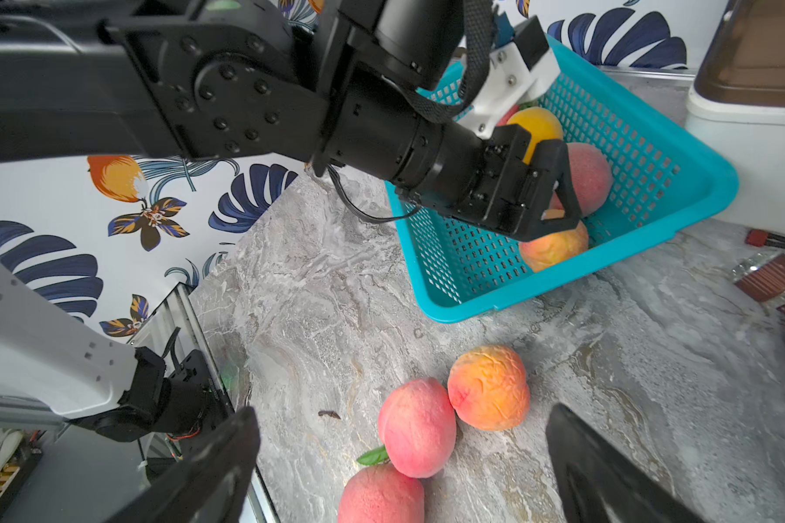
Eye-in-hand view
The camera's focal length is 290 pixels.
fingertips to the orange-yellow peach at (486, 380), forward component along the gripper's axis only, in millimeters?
~117 millimeters
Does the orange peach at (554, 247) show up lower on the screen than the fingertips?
No
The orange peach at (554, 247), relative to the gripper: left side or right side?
Right
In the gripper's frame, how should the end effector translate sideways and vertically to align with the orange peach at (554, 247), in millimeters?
Right: 140 millimeters, then down: 31 millimeters
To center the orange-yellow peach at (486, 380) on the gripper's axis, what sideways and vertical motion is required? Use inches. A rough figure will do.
Right: 3 inches, then down: 4 inches
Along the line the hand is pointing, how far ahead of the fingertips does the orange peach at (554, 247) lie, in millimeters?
~194 millimeters
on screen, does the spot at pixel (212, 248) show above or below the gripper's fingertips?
Above
